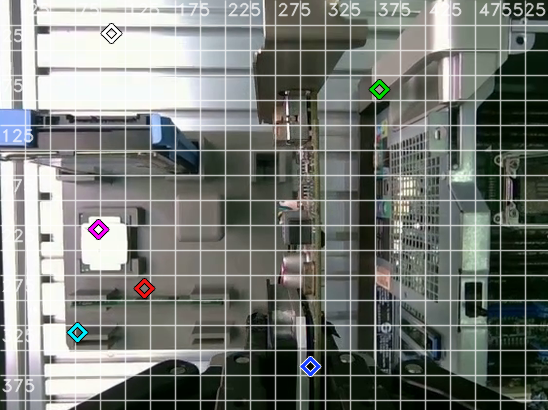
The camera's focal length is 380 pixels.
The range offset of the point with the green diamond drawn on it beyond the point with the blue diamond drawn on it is 7.7 inches.
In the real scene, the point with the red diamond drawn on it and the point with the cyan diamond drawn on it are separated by 2.8 inches, point to point.
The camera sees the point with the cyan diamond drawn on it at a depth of 13.8 inches.
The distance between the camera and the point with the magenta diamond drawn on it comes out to 13.8 inches.
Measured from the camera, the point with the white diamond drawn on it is 14.7 inches away.
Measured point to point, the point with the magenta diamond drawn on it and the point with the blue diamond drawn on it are 11.6 inches apart.
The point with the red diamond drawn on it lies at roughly 14.5 inches from the camera.
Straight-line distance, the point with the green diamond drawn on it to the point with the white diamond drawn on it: 10.3 inches.
